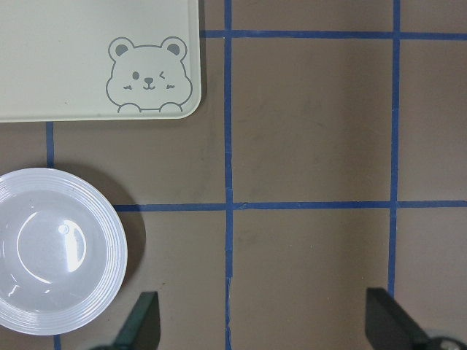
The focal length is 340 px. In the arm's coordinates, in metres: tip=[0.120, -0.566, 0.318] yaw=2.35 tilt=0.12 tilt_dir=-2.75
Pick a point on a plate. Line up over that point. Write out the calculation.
Plate: at (63, 253)
Going straight down, the gripper lands at: (234, 215)
Error right in the image ≈ -0.237 m
Error up in the image ≈ -0.044 m
Image right, in the arm's axes = (cos(yaw), sin(yaw)) = (cos(2.35), sin(2.35)) = (-0.703, 0.711)
Image up, in the arm's axes = (-sin(yaw), cos(yaw)) = (-0.711, -0.703)
Move = error right · image right + error up · image up = -0.237 · (-0.703, 0.711) + (-0.044) · (-0.711, -0.703) = (0.198, -0.138) m
New position = tip + move = (0.120, -0.566) + (0.198, -0.138) = (0.318, -0.704) m
Distance to move = √(0.198² + (-0.138)²) = 0.241 m
Lined up before the move (within 0.02 m)? 0.241 ≥ 0.02, so no
